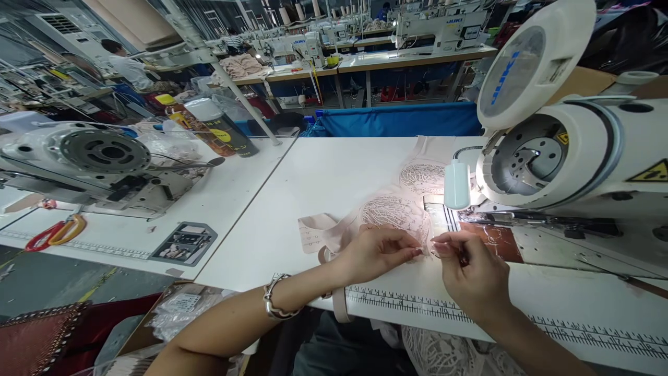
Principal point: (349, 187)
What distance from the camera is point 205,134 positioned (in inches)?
18.42

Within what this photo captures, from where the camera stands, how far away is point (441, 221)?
311 millimetres

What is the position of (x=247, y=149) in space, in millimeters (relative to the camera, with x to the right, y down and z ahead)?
(-326, -163, 527)

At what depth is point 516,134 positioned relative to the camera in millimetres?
177

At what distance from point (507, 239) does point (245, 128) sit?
103.1cm

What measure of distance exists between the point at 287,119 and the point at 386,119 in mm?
424

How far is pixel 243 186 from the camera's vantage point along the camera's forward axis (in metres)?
0.440

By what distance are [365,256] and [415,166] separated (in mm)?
305

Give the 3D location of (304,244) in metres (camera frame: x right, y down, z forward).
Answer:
(-0.083, 0.139, 0.304)

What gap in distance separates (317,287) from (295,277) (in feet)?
0.136

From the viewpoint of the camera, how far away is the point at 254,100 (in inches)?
78.70

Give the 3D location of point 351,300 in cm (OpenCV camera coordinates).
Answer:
(0.3, 22.1, 24.3)

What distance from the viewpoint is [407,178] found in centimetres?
37.0

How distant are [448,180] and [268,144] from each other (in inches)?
22.56

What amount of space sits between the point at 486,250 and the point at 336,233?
19.3cm

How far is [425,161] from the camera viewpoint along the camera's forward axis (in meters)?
0.419

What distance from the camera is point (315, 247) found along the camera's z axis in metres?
0.299

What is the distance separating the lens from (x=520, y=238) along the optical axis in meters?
0.275
